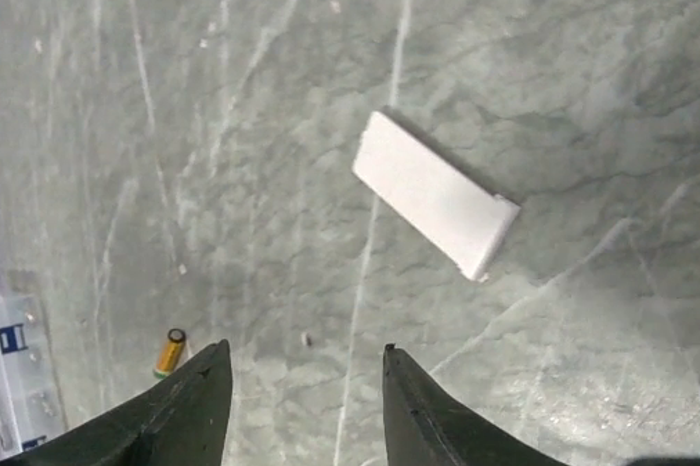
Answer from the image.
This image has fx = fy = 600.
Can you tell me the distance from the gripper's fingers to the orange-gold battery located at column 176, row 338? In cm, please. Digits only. 21.9
